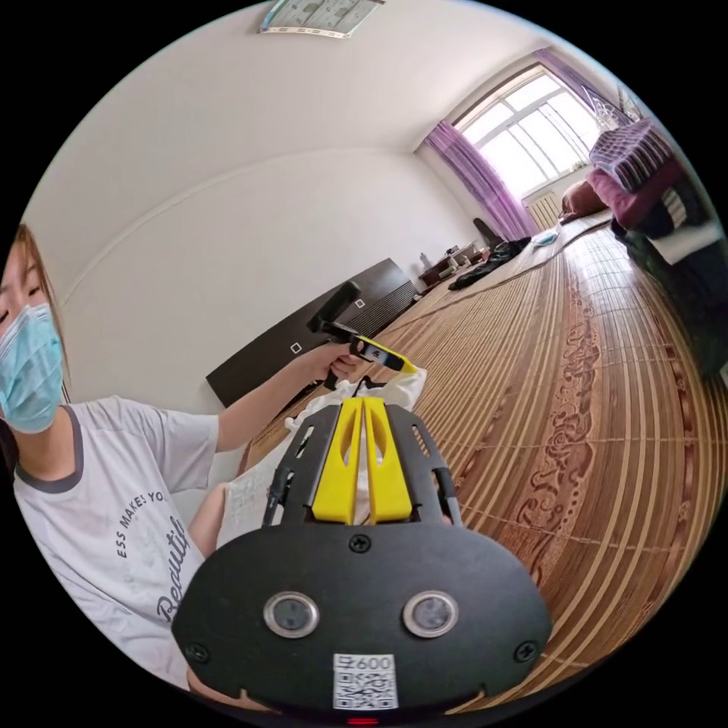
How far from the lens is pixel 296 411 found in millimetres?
1244

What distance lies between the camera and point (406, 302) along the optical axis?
2.522 meters

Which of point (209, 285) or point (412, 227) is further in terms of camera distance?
point (412, 227)

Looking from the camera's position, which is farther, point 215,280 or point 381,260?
point 381,260

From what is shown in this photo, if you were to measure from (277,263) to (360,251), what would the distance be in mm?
1023

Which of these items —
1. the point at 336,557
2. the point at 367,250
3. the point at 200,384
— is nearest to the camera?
the point at 336,557

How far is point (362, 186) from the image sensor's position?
2.470 metres

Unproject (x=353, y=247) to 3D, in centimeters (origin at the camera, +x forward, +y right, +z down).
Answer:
(237.1, -14.6, -155.4)

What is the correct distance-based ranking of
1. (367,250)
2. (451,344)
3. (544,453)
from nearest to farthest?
(544,453)
(451,344)
(367,250)

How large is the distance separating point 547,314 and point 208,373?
7.799 feet

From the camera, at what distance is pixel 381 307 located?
238.4 centimetres

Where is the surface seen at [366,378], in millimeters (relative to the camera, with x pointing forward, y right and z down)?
(795, 7, 17)

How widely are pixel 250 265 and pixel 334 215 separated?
126.2 cm

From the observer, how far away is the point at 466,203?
3.266 m

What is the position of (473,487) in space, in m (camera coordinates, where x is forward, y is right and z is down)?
(0.183, 0.111, 0.117)

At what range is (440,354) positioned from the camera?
0.560m

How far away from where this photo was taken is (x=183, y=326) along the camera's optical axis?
166.0cm

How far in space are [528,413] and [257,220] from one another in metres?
2.910

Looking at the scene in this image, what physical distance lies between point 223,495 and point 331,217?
2961mm

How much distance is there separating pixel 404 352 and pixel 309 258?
6.452 feet

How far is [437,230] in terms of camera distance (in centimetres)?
299.9

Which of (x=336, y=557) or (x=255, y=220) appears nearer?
(x=336, y=557)

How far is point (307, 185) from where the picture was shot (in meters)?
2.151
